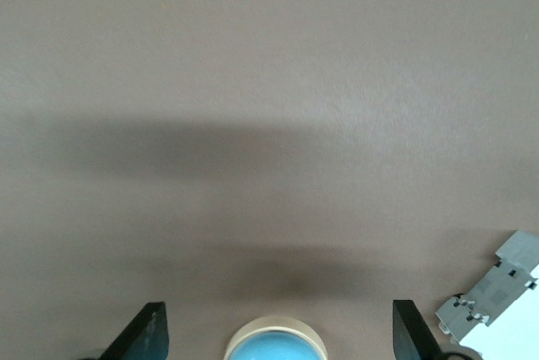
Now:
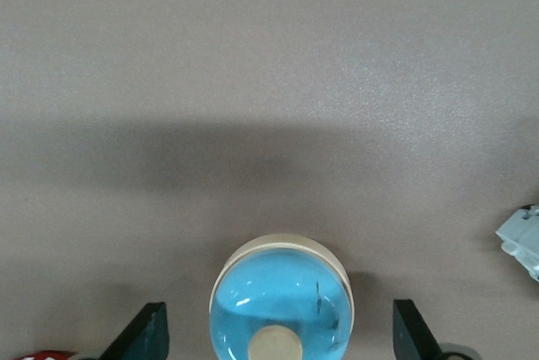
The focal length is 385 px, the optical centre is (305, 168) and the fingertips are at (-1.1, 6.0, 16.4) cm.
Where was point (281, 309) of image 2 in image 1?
out of view
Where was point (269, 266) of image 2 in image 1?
[267, 347]
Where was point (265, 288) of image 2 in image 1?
out of view
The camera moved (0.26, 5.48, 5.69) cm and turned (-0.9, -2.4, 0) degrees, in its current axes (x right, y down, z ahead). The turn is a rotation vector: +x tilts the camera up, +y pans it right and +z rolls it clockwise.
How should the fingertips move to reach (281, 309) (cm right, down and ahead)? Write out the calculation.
Same point in image 1: out of view, so can't triangulate
Depth by eye ≈ 14.3 cm
Right of the camera = (x - centre x) · depth / focal length = (281 - 305) · 14.3 / 385 = -0.9 cm
Down from the camera = (y - centre y) · depth / focal length = (309 - 168) · 14.3 / 385 = 5.2 cm
Offset = (right, down, depth) - fingertips = (-0.9, 5.2, 14.3) - (-1.1, 6.0, 16.4) = (0.2, -0.8, -2.1) cm
Between the fingers? yes
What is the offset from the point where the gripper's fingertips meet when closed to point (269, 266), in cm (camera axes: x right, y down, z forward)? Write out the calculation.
Same point in image 1: (267, 347)
Lens distortion: small
Corrected for the turn = (267, 347) rotated by (0.9, 2.4, 0) degrees = (283, 339)
Parallax in y = 339 - 266 = 73 px
Pixels from centre = 339 - 168 = 171 px
Depth = (focal length · move down - pixels from centre · move ahead) / parallax = (385 · 5.48 - 171 · 5.69) / 73 = (2109.8 - 972.99) / 73 = 1136.81 / 73 = 15.6 cm
Right of the camera = (x - centre x) · depth / focal length = (269 - 305) · 15.6 / 385 = -1.5 cm
Down from the camera = (y - centre y) · depth / focal length = (266 - 168) · 15.6 / 385 = 4.0 cm
Offset = (right, down, depth) - fingertips = (-1.5, 4.0, 15.6) - (-1.1, 6.0, 16.4) = (-0.4, -2.0, -0.8) cm
Between the fingers? no
